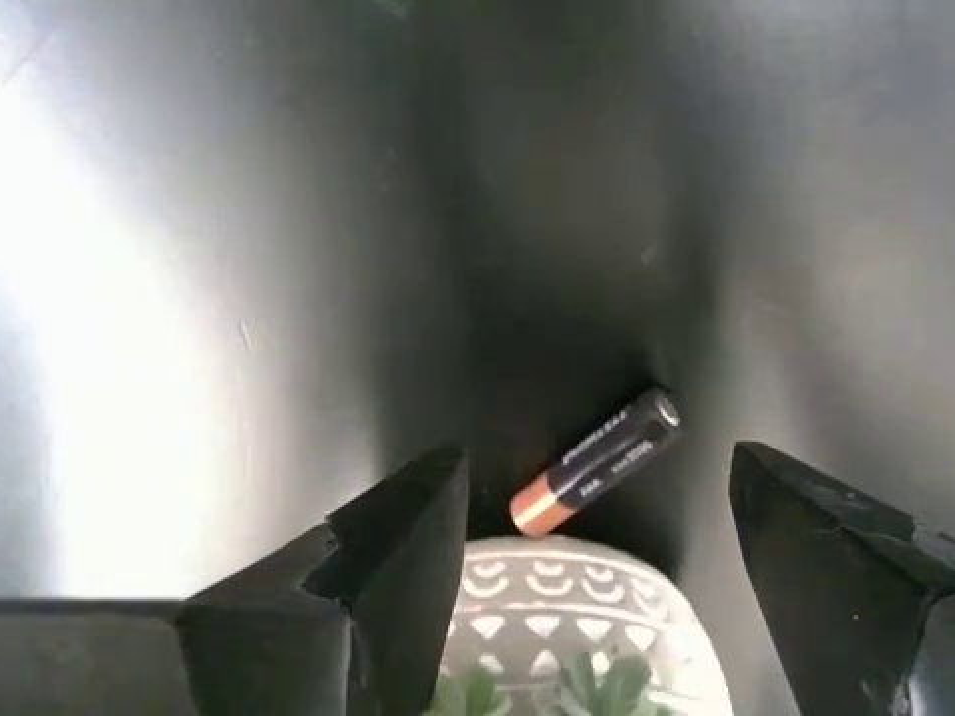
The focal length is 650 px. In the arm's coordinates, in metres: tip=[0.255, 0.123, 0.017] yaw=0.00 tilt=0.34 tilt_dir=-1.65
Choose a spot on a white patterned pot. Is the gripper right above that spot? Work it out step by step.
White patterned pot: pixel (579, 627)
Going straight down, the gripper lands at: (595, 415)
Error right in the image ~ -0.002 m
Error up in the image ~ -0.021 m
Image right, in the arm's axes = (cos(yaw), sin(yaw)) = (cos(0.00), sin(0.00)) = (1.000, 0.000)
Image up, in the arm's axes = (-sin(yaw), cos(yaw)) = (0.000, 1.000)
Move = error right * image right + error up * image up = -0.002 * (1.000, 0.000) + (-0.021) * (0.000, 1.000) = (-0.002, -0.021) m
Target = tip + move = (0.255, 0.123) + (-0.002, -0.021) = (0.253, 0.102) m
Distance to move = sqrt((-0.002)**2 + (-0.021)**2) = 0.021 m
Lined up (within 0.02 m)? 0.021 >= 0.02, so no
